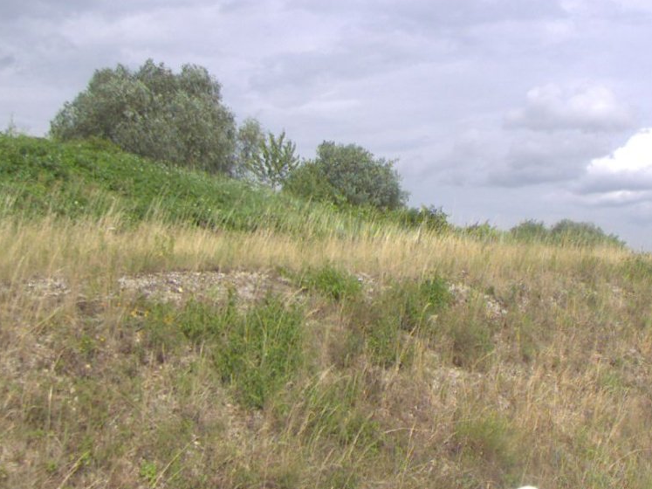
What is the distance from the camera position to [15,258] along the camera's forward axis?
25.7 ft

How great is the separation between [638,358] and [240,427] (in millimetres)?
7108

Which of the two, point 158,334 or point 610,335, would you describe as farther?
point 610,335

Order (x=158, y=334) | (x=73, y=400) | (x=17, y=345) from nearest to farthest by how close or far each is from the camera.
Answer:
(x=73, y=400), (x=17, y=345), (x=158, y=334)

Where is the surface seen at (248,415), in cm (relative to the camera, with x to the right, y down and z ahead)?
(-62, 131, 683)

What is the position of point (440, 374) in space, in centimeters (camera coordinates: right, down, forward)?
(117, 127, 873)

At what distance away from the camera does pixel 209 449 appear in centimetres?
626

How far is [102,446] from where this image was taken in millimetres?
5814

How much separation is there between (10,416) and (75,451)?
20.9 inches

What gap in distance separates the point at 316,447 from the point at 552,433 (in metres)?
3.08

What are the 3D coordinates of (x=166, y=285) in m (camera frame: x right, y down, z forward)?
(-1.53, 0.38, 8.32)

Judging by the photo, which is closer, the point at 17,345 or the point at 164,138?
the point at 17,345

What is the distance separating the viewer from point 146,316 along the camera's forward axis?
23.8 ft

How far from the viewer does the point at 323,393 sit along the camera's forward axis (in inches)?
286

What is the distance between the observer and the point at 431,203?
40568 millimetres

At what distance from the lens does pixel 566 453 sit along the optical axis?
8272 millimetres

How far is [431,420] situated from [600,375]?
3427 millimetres

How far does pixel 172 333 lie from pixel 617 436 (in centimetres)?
496

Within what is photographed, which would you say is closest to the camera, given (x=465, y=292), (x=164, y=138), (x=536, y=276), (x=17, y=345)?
(x=17, y=345)

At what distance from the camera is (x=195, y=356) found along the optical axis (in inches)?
284

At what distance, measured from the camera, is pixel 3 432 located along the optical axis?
5632mm

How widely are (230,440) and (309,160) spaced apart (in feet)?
200

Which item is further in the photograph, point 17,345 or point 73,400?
point 17,345
